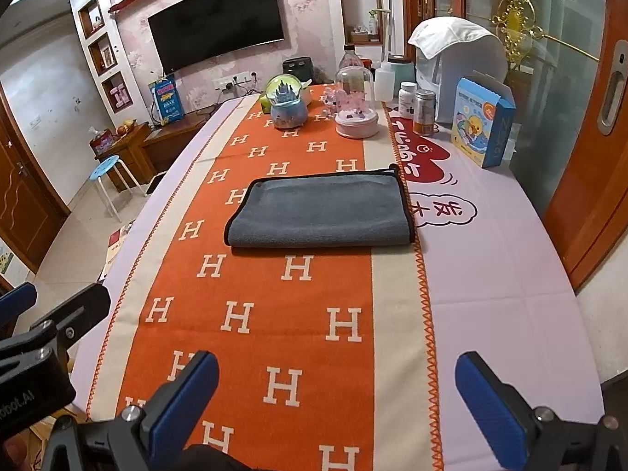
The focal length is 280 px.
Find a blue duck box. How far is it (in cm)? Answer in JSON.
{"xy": [482, 114], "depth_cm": 45.0}
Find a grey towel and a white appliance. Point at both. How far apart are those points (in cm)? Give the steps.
Grey towel: pixel (342, 208), depth ≈ 46.0 cm
White appliance: pixel (454, 48), depth ≈ 45.3 cm
Difference in the image plane ≈ 48.3 cm
Depth difference = 46.0 - 45.3 = 0.7 cm
Straight-line distance = sqrt(difference in the image plane^2 + depth difference^2) = sqrt(48.3^2 + 0.7^2) = 48.3 cm
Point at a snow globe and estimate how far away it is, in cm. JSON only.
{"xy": [354, 85], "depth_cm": 53.9}
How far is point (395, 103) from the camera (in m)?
0.755
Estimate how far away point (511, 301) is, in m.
0.345
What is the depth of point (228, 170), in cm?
60.0
